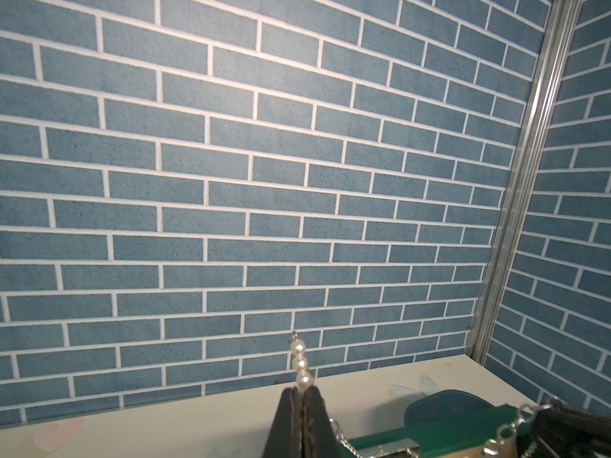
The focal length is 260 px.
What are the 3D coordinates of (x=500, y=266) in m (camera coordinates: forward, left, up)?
(0.594, -0.449, -0.083)

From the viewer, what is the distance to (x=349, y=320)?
1.697 ft

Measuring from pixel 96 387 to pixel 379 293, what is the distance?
0.510 meters

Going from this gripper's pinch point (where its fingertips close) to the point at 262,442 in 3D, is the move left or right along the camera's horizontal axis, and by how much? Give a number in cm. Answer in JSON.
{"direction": "left", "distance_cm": 5.9}

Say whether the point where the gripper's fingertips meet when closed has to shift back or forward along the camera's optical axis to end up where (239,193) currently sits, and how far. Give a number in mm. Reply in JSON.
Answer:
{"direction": "forward", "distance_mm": 306}

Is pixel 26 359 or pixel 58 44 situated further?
pixel 26 359

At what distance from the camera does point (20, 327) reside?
328mm

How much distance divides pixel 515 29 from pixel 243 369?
2.574ft

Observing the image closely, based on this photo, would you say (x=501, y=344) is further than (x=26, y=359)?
Yes

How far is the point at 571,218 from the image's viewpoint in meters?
0.502

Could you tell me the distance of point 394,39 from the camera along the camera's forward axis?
1.450 feet

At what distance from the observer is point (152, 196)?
0.360 metres

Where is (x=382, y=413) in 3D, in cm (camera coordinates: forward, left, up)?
(42.6, -13.2, -29.7)

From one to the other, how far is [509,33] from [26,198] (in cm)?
82.0

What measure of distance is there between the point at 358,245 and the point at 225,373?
325 millimetres

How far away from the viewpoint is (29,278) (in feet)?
1.065

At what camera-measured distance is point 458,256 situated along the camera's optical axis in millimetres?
584

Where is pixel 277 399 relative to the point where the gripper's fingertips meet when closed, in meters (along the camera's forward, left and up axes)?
(0.334, 0.047, -0.220)

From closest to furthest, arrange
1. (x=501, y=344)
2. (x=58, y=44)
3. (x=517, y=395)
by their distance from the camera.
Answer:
(x=58, y=44)
(x=517, y=395)
(x=501, y=344)

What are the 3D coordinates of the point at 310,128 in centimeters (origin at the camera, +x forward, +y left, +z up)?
(42.0, -0.7, 14.9)

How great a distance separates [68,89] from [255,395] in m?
0.484

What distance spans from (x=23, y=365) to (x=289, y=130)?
1.609 ft

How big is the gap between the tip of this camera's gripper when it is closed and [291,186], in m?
0.355

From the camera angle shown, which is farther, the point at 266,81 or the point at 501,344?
the point at 501,344

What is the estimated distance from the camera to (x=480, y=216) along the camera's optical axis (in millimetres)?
583

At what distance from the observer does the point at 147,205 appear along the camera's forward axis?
14.14 inches

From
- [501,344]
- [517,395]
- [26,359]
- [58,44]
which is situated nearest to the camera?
[58,44]
